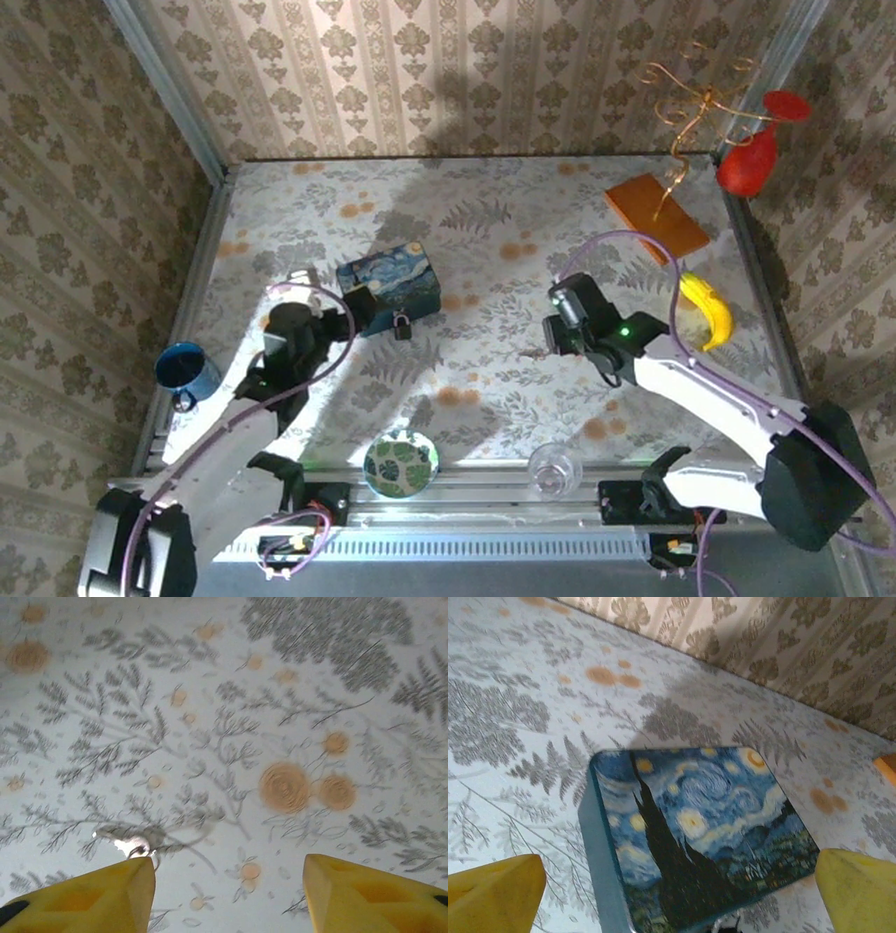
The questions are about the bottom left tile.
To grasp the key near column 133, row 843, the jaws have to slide left.
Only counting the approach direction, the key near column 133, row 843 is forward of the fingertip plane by 3.1 in.
